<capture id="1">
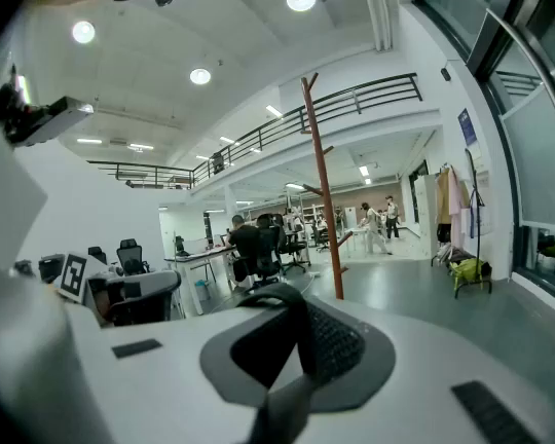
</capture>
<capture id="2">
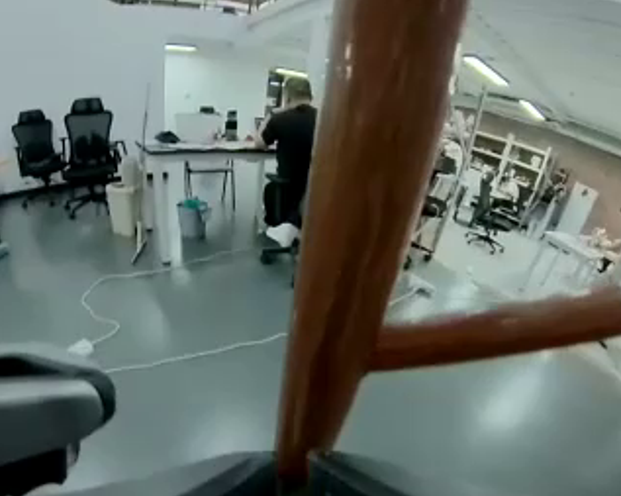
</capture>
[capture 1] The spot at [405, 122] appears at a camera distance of 1.98 m.
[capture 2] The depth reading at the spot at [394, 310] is 1.96 m.
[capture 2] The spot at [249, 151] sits 2.07 m from the camera.
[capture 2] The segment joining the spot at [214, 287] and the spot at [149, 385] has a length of 0.87 m.
